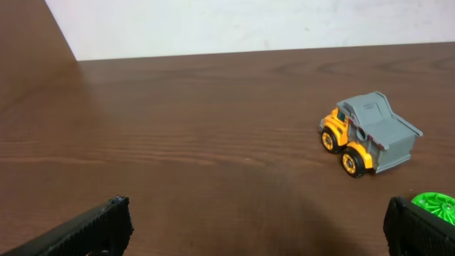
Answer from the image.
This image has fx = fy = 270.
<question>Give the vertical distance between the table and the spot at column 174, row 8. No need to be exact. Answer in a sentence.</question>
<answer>It's 107 mm up.</answer>
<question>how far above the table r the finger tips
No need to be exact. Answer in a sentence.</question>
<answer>The tips are 159 mm up.</answer>
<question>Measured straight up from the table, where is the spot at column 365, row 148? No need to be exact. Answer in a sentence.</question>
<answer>It's 40 mm up.</answer>
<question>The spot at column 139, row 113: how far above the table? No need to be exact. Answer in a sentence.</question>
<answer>It's 0 mm up.</answer>
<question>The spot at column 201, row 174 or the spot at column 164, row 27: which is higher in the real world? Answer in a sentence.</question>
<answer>The spot at column 164, row 27 is higher.</answer>
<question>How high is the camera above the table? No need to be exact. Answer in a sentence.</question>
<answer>The camera is at 242 mm.</answer>
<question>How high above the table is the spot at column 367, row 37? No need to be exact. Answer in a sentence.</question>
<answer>Its height is 20 mm.</answer>
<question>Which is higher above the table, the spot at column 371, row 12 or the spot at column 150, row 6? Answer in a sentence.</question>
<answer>It's the spot at column 150, row 6.</answer>
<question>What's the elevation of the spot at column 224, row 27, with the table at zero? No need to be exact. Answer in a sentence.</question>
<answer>It's 60 mm up.</answer>
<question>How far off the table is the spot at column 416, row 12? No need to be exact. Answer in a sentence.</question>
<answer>It's 66 mm up.</answer>
